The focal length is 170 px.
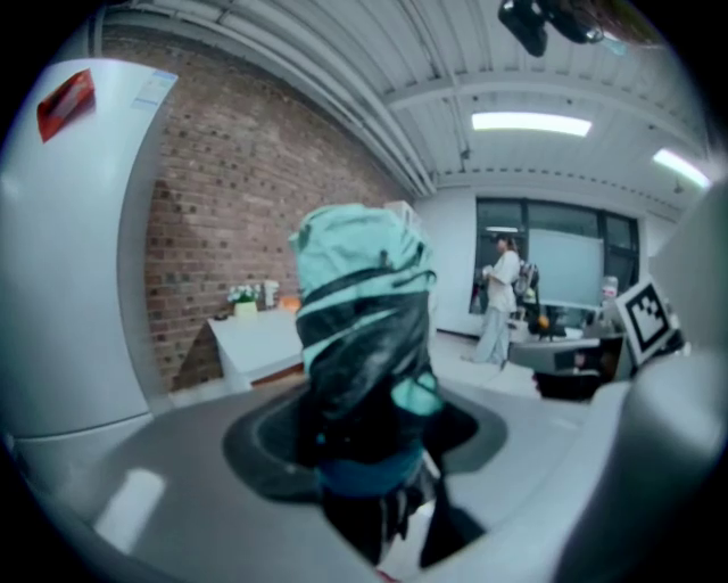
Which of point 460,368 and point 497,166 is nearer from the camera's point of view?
point 460,368

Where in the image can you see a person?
(497,295)

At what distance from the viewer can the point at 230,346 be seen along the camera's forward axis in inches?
19.81

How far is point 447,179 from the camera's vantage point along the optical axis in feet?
8.544

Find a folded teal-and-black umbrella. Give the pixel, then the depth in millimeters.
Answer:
(364, 366), 68 millimeters

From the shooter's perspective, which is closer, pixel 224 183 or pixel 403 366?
pixel 403 366

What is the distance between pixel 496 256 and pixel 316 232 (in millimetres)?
3499

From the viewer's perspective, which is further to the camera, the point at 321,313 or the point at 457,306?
the point at 457,306

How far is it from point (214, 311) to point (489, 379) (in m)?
2.403

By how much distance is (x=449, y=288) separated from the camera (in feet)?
9.105

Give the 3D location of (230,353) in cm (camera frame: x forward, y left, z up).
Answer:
(46.2, 45.1, -20.2)

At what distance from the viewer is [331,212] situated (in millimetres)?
75

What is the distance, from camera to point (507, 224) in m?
2.438

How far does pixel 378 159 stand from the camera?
1897 millimetres

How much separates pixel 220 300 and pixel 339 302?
107.3cm

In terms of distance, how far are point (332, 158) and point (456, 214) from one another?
229.3 centimetres

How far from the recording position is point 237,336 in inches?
23.32

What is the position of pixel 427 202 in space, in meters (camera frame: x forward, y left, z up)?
(2.872, -1.118, 1.678)

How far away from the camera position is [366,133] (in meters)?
1.407
